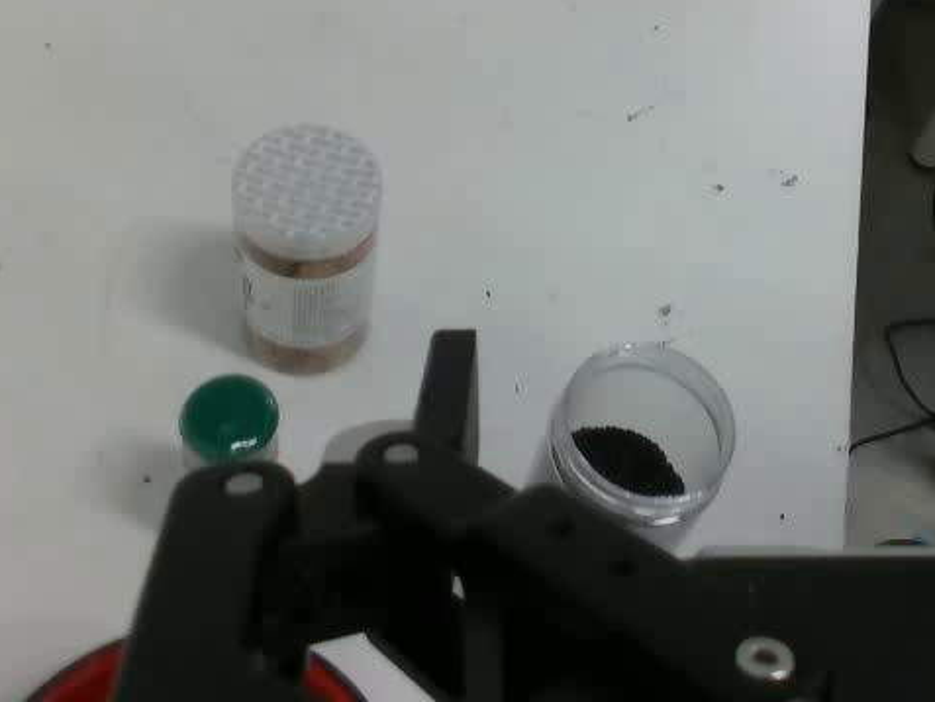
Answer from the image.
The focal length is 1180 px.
1. The jar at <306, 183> is the target. Which way does the red bowl at <98, 673> have to move in the image to reach it, right or left?
Right
2. Which way, up or down in the image, would the red bowl at <98, 673> have to slide to end up at the jar?
Up
3. Considering only width, is the jar narrow enough to pass between fingers opened to 13 cm?
Yes
